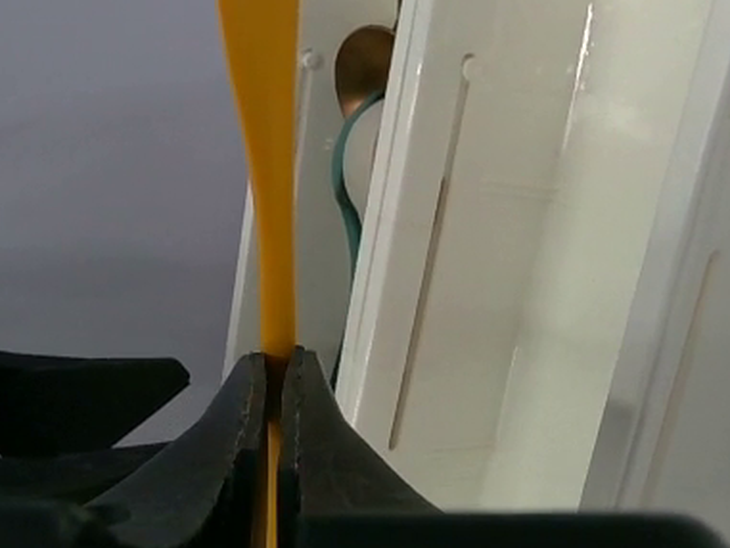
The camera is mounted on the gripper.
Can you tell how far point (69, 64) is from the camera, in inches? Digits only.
14.0
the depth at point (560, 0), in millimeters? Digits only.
226
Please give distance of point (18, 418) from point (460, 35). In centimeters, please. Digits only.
21.3
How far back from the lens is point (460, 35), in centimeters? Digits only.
21.2
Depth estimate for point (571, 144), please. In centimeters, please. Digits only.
23.8
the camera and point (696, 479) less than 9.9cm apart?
No
